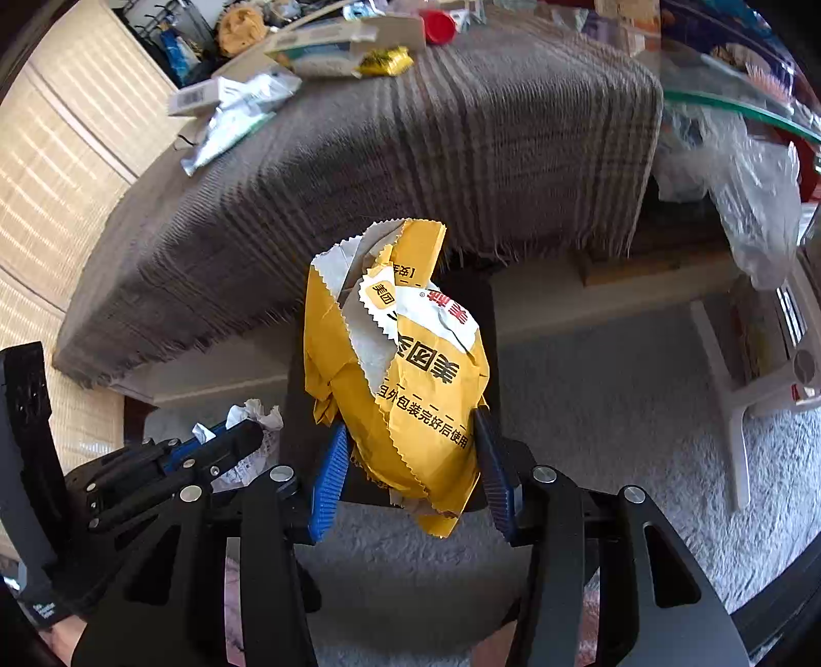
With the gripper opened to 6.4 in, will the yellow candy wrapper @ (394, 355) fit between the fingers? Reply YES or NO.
YES
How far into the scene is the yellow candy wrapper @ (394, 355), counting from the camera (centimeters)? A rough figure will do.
10
